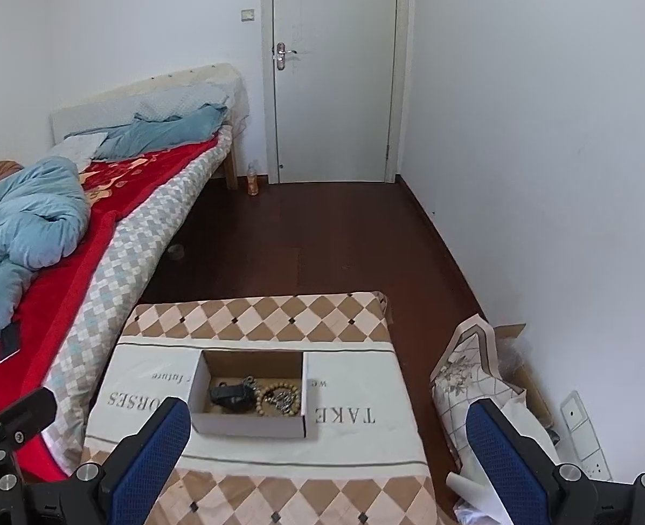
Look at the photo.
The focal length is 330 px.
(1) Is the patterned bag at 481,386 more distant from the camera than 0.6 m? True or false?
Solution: true
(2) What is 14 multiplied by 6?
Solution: 14 multiplied by 6 is 84.
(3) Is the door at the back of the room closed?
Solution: Yes, the door is closed.
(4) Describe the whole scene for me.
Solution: This is a bedroom with white walls, a dark reddish-brown floor and a bed with red and blue bedding on the left. In front is a surface covered with a checked and white cloth, holding an open box with a beaded item and a dark object inside. Two gripper fingers with blue pads show at the bottom, and some bags sit against the right wall.
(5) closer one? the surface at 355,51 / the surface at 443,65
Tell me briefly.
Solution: It's the surface at 443,65.
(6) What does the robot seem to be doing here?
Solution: It seems to be getting ready to handle the small items in the open box on the cloth-covered surface.
